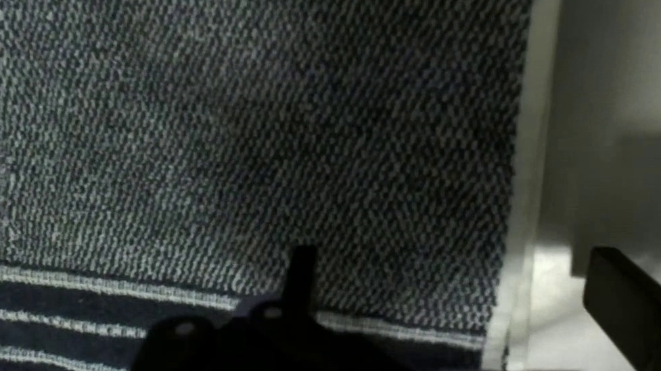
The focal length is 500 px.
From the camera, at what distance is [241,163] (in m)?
0.180

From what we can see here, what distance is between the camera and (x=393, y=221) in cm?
17.0

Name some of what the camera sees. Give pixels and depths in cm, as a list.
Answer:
- striped towel (254, 132): 17.8 cm

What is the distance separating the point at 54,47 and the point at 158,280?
0.094m

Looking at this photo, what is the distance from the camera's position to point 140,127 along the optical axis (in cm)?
18.9

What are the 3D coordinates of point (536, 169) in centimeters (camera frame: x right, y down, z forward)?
(6.8, -0.5, 16.0)

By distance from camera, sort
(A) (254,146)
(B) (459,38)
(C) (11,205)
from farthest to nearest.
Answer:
1. (C) (11,205)
2. (A) (254,146)
3. (B) (459,38)

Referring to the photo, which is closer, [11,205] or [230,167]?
[230,167]

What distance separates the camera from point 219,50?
0.177m

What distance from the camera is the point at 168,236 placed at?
191mm

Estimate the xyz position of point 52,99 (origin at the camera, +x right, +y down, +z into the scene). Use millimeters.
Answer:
(-103, -32, 194)

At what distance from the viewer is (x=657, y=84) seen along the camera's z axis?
15.4 cm

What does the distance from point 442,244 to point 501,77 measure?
0.058m

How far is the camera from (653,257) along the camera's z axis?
0.534 ft

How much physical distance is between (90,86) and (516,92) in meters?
0.150

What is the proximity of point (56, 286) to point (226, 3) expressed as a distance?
0.135m

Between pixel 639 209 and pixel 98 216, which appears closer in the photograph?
pixel 639 209

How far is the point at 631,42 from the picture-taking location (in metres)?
0.154
